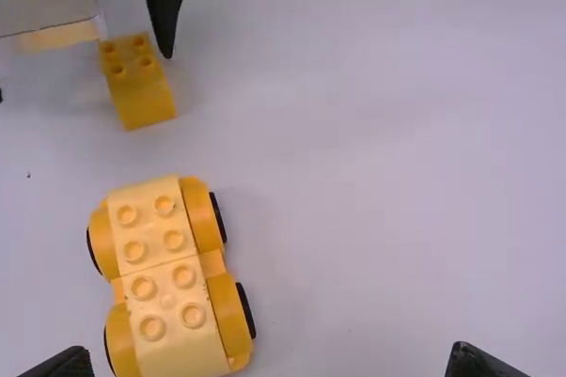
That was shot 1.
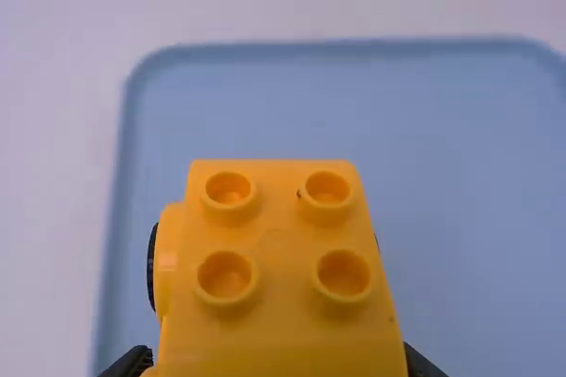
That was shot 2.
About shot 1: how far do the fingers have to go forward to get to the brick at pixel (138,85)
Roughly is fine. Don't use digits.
one hundred forty-nine millimetres
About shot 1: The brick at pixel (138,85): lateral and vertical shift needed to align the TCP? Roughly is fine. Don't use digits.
left by seventy-three millimetres; up by fifty-six millimetres
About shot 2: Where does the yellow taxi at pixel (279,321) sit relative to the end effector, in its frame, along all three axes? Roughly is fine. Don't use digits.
right by two millimetres; up by twenty-nine millimetres; back by eighteen millimetres
